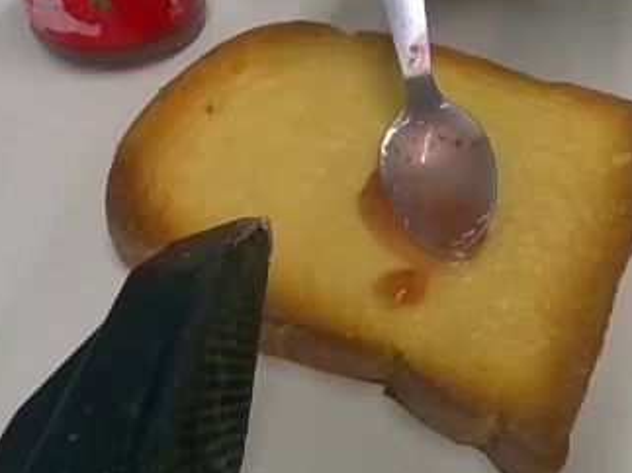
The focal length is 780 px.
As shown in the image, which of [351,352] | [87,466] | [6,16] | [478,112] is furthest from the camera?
[6,16]

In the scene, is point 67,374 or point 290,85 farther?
point 290,85

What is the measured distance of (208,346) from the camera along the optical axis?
0.262ft

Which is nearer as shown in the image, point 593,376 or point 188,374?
point 188,374

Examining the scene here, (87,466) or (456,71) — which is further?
(456,71)

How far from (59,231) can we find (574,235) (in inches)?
5.32

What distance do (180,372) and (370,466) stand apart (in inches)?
4.18

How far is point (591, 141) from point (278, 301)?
9.2 centimetres

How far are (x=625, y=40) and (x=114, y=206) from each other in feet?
0.573

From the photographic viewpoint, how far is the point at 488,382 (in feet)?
0.517

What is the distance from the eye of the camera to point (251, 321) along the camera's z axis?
98 mm

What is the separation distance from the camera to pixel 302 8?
0.905ft

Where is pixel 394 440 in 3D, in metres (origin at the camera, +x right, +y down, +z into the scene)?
(0.017, 0.045, 0.172)

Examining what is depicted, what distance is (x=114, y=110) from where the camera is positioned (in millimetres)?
248

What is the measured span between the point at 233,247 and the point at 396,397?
0.095 metres

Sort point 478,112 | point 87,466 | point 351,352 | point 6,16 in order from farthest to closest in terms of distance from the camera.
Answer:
point 6,16
point 478,112
point 351,352
point 87,466

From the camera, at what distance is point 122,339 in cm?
7.4

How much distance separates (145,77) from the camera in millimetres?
258

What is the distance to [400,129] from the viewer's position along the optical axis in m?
0.190

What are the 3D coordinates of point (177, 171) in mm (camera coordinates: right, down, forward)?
(-35, -17, 203)

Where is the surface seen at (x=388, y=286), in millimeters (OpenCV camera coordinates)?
(16, 11, 174)

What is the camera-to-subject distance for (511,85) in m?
0.214

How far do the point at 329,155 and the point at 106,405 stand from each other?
5.53 inches
